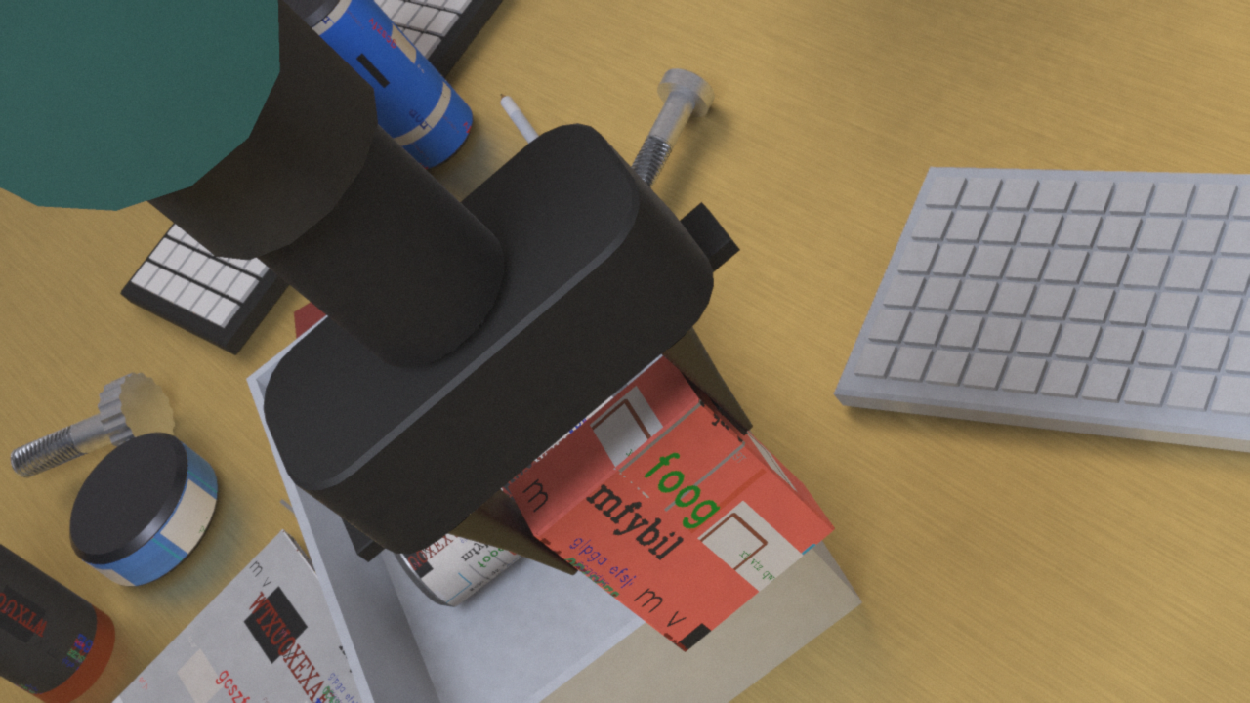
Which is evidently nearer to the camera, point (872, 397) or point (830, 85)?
point (872, 397)

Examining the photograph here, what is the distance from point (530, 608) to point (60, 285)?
1.780 ft

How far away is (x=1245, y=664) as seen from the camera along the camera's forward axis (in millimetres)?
748

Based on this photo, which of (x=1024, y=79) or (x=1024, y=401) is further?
(x=1024, y=79)

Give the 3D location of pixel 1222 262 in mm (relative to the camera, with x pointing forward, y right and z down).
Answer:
(834, 251, -38)

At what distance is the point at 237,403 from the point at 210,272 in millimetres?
103

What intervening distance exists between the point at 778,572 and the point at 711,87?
1.688 feet

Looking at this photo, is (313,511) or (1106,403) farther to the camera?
(313,511)

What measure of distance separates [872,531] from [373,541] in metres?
0.38

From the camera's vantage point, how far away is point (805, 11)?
109.4 centimetres

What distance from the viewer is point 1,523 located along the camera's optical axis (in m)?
1.22

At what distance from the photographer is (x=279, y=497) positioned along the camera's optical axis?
3.598 ft

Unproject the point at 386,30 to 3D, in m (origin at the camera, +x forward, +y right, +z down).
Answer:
(1.130, -0.136, -0.182)

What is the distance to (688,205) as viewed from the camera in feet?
3.46

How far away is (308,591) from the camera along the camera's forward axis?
3.370ft

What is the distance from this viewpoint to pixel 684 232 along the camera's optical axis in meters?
0.51

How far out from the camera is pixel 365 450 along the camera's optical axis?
0.49 m
